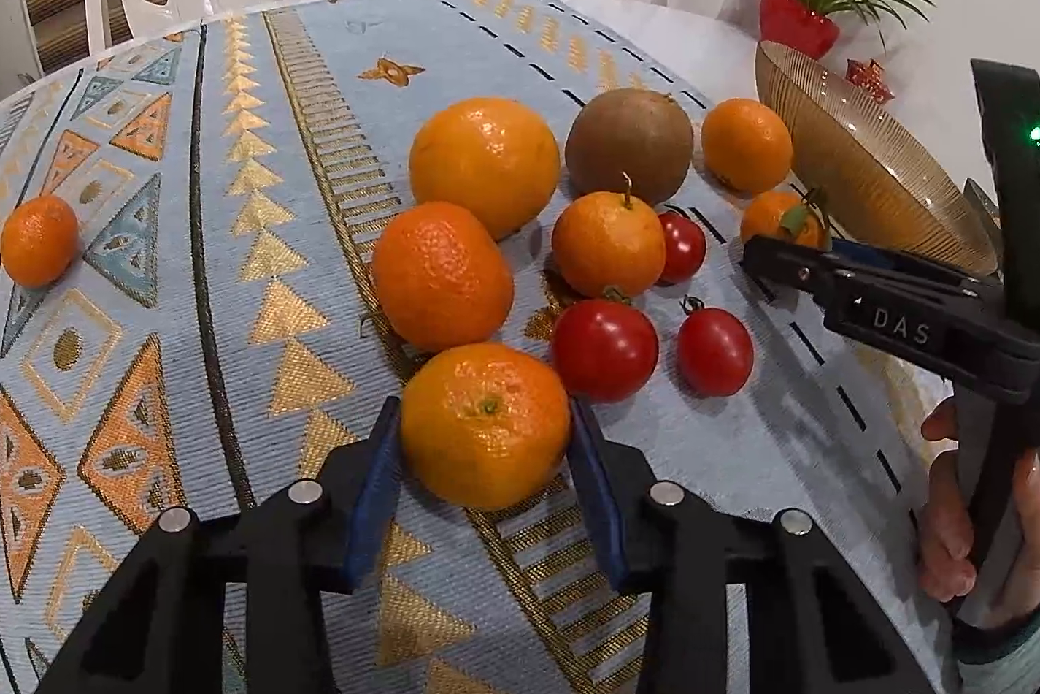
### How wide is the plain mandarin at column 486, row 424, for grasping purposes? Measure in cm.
About 4.1 cm across.

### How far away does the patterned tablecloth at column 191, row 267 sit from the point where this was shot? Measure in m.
Somewhere near 0.149 m.

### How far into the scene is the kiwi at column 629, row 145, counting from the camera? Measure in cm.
The depth is 17.0 cm.

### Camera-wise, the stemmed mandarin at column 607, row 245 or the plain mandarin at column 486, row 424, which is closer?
The plain mandarin, it seems.

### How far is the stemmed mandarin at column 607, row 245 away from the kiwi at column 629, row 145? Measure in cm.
Estimated: 5.4 cm.

